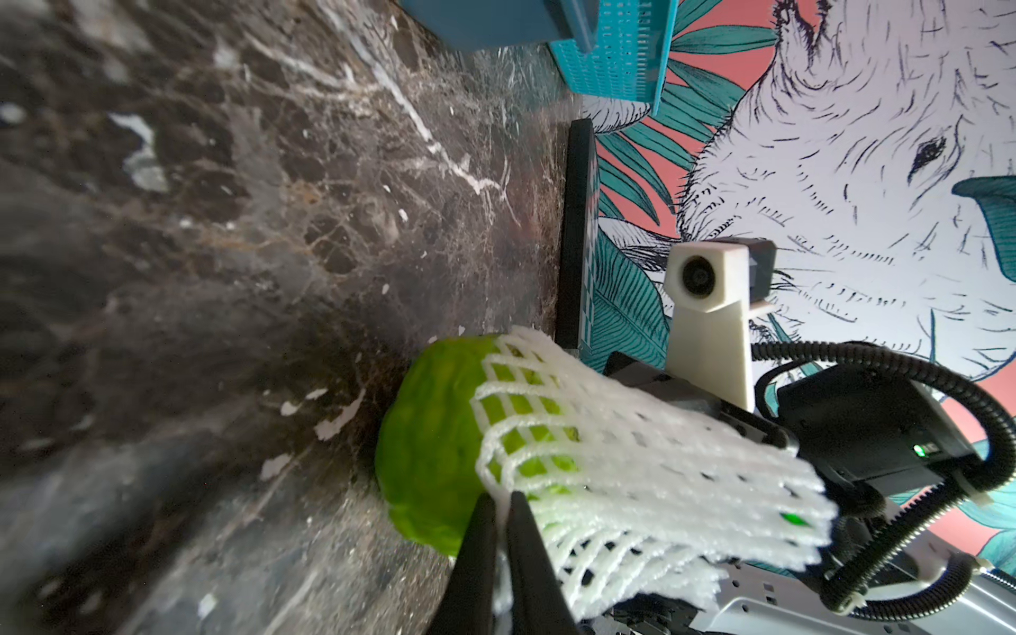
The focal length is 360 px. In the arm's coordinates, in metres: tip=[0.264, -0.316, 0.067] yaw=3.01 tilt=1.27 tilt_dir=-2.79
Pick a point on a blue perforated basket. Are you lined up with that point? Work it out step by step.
Blue perforated basket: at (622, 71)
Where the gripper would land if lowered straight down: (438, 497)
Error right in the image: about 0.285 m
Error up in the image: about 0.267 m
Image right, in the arm's axes = (cos(yaw), sin(yaw)) = (cos(3.01), sin(3.01)) = (-0.991, 0.131)
Image up, in the arm's axes = (-sin(yaw), cos(yaw)) = (-0.131, -0.991)
Move = error right * image right + error up * image up = 0.285 * (-0.991, 0.131) + 0.267 * (-0.131, -0.991) = (-0.317, -0.227) m
New position = tip + move = (0.264, -0.316) + (-0.317, -0.227) = (-0.053, -0.543) m
Length of the move = sqrt((-0.317)^2 + (-0.227)^2) = 0.390 m
Lined up (within 0.02 m)? 0.390 >= 0.02, so no
